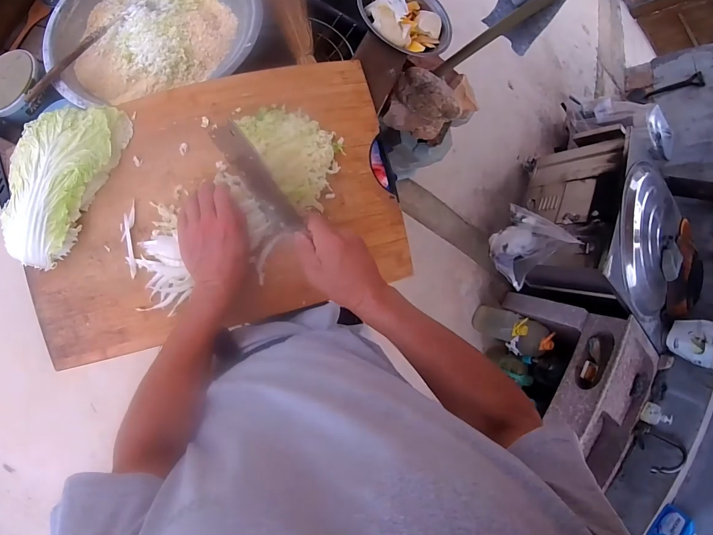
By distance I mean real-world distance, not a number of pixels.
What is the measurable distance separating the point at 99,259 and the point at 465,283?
5.336ft

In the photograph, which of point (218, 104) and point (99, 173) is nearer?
point (99, 173)

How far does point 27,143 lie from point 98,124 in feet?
0.395

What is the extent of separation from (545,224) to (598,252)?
33.1 centimetres

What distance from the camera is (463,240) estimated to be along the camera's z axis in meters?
1.803

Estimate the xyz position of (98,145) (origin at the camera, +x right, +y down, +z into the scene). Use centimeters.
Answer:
(-34.5, -17.6, 41.0)

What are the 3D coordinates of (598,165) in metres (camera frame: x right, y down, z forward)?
(1.133, -0.472, 1.433)

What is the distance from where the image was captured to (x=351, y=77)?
56.5 centimetres

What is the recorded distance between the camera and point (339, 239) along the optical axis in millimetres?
411

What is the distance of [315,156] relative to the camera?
518mm

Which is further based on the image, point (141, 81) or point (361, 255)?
point (141, 81)

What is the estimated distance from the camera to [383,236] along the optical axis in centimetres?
58.6

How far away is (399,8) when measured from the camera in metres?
0.546

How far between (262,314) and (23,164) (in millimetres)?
419

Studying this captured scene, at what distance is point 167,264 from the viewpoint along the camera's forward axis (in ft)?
1.500

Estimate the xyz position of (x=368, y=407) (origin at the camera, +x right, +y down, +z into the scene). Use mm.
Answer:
(12, 113, 294)

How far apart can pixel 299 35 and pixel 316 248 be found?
50.4cm

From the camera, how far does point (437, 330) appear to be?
16.02 inches

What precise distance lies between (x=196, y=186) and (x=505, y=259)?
1266mm

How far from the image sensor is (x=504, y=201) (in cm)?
192.5
